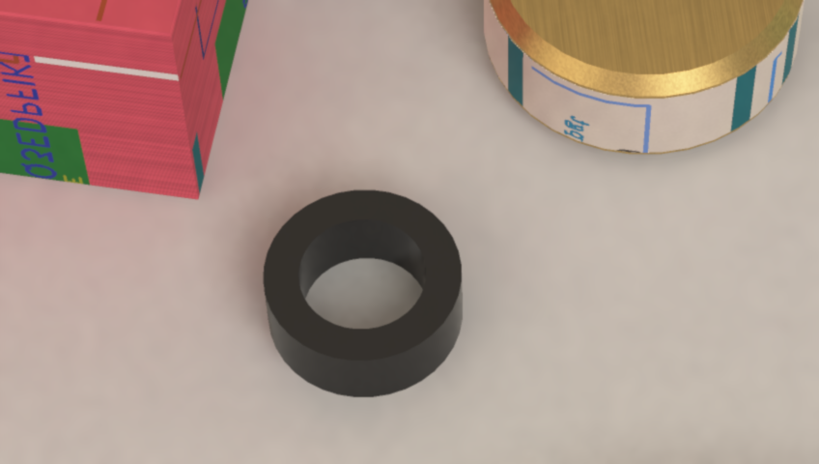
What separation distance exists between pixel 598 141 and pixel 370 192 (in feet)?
0.211

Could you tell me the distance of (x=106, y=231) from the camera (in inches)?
30.42

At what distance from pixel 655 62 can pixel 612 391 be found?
8.5cm

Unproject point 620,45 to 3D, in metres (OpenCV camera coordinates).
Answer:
(0.054, -0.048, 0.756)

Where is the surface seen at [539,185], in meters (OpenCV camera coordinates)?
(0.034, -0.012, 0.777)

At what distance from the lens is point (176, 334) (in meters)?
0.756

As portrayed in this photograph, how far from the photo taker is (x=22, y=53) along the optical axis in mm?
731

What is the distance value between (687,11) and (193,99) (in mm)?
129

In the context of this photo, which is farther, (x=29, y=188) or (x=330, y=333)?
(x=29, y=188)

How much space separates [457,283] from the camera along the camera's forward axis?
0.739 m

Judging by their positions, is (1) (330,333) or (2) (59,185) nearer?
(1) (330,333)

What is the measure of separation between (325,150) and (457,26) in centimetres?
5.3

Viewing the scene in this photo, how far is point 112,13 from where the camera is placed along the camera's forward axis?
0.717 meters

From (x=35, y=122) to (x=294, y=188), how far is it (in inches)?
2.78

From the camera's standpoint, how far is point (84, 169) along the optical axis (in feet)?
2.537

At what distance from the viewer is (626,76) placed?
0.752 meters

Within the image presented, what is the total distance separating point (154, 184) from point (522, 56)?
0.335ft

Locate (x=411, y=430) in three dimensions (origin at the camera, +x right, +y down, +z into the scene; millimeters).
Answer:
(1, 50, 739)

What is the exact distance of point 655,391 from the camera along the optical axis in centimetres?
74.3

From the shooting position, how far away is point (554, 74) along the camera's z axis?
75.8cm
